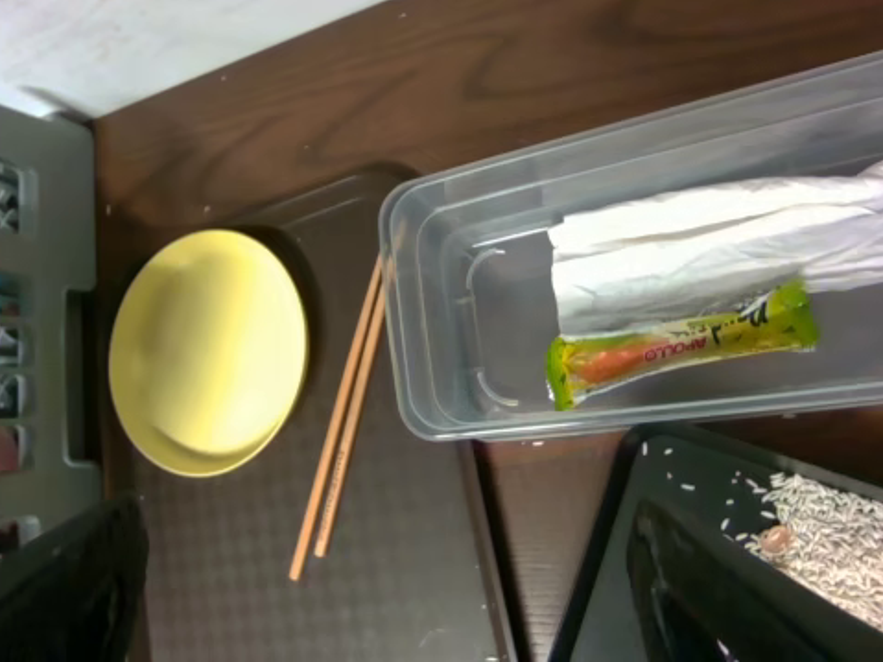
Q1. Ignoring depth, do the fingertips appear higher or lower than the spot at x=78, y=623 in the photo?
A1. higher

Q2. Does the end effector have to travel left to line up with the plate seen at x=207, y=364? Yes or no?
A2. yes

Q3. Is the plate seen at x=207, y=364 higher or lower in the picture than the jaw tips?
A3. higher

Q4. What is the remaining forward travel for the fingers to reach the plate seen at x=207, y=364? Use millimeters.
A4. 341

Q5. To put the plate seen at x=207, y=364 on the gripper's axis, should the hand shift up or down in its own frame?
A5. down

